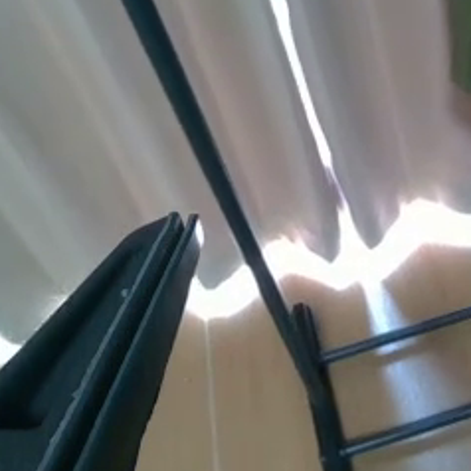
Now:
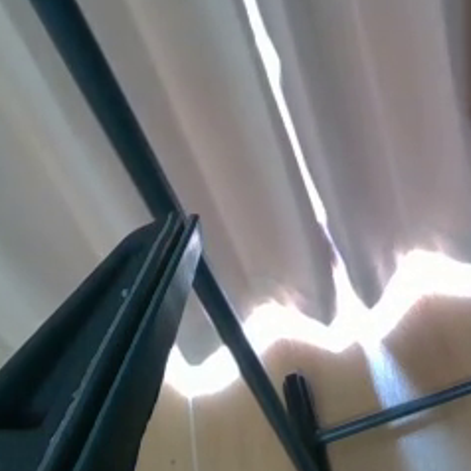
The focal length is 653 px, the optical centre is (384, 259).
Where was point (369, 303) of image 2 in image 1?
[370, 244]
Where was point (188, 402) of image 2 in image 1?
[205, 324]
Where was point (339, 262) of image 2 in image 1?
[344, 204]
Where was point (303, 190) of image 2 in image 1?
[312, 139]
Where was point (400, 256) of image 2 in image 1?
[403, 204]
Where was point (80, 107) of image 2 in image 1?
[114, 45]
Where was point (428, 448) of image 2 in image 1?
[422, 366]
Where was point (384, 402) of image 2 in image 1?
[384, 329]
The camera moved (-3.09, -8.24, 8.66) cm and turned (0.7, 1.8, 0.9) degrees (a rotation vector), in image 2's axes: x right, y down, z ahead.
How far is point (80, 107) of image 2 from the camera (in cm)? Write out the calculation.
Same point in image 1: (114, 45)
Lens distortion: small
Without the rotation = (114, 45) rotated by (-0.7, -1.8, -0.9) degrees = (87, 55)
Shift in y = 55 − 107 = -52 px
Pixels from centre = 55 − 259 = -204 px
Depth = (focal length × move down − pixels from centre × move ahead) / shift = (653 × (-8.24) − (-204) × 8.66) / (-52) = (-5380.72 − (-1766.64)) / (-52) = -3614.08 / (-52) = 69.5 cm
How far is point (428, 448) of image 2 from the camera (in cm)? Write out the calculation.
Same point in image 1: (422, 366)
Lens distortion: small
Without the rotation = (422, 366) rotated by (-0.7, -1.8, -0.9) degrees = (403, 374)
Shift in y = 374 − 448 = -74 px
Pixels from centre = 374 − 259 = 115 px
Depth = (focal length × move down − pixels from centre × move ahead) / shift = (653 × (-8.24) − 115 × 8.66) / (-74) = (-5380.72 − 995.9) / (-74) = -6376.62 / (-74) = 86.2 cm
